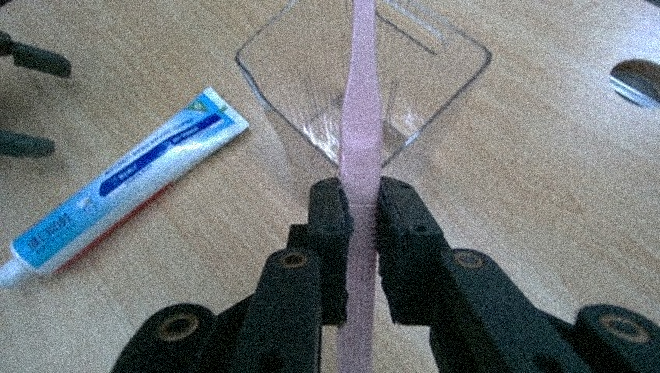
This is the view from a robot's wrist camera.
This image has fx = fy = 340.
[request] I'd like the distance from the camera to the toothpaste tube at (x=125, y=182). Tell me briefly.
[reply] About 25.5 centimetres.
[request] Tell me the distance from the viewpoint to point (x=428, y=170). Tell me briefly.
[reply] 26.9 centimetres, roughly.
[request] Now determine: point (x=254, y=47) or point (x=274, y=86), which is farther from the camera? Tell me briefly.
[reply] Point (x=274, y=86) is more distant.
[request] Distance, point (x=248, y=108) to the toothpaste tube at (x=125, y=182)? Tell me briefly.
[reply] My estimate is 11.7 centimetres.
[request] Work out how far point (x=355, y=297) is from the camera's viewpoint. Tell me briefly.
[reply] Point (x=355, y=297) sits about 9.9 centimetres away.
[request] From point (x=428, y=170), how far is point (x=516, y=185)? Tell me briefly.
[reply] They're about 6.6 centimetres apart.
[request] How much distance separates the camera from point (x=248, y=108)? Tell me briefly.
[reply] Its depth is about 30.5 centimetres.
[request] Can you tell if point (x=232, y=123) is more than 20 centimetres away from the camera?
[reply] Yes.
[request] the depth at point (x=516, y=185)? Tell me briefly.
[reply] Depth: 25.8 centimetres.
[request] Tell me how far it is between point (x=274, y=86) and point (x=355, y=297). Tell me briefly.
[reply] Approximately 17.1 centimetres.
